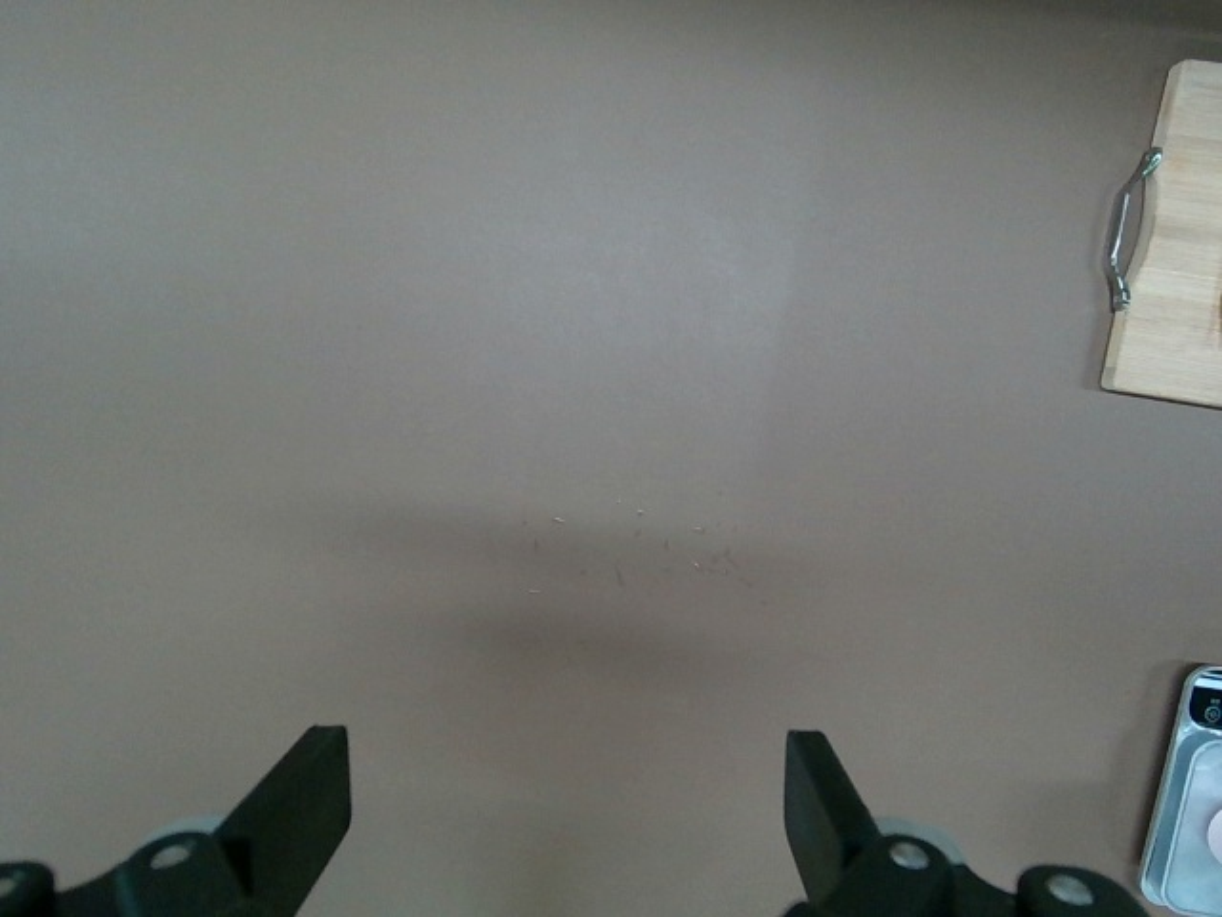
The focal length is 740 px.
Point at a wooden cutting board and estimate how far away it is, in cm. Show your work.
Pixel: (1165, 344)
Endpoints: (1161, 104), (1161, 398)
Span in pixels = 398 − 104 = 294 px
Real span ≈ 21.8 cm
Distance = focal length × real span / span in pixels = 740 × 21.8 / 294 = 54.9 cm
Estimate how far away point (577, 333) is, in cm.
56.6
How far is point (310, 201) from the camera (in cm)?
55.4
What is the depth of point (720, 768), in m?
0.605
